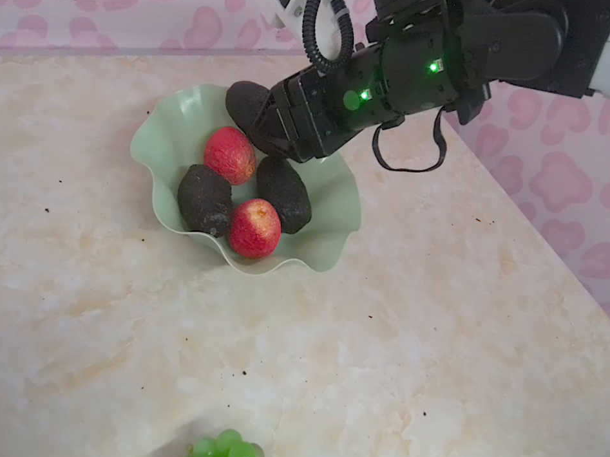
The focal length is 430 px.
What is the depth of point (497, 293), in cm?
55.7
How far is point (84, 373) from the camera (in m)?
0.327
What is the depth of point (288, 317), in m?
0.420
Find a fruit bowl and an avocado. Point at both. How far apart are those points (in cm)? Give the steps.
Fruit bowl: at (169, 139), depth ≈ 41.4 cm
Avocado: at (281, 187), depth ≈ 44.1 cm
Gap across the image ≈ 11.3 cm
Depth gap = 44.1 − 41.4 = 2.7 cm
Straight-line distance = √(gap across the image² + depth gap²) = √(11.3² + 2.7²) = 11.6 cm
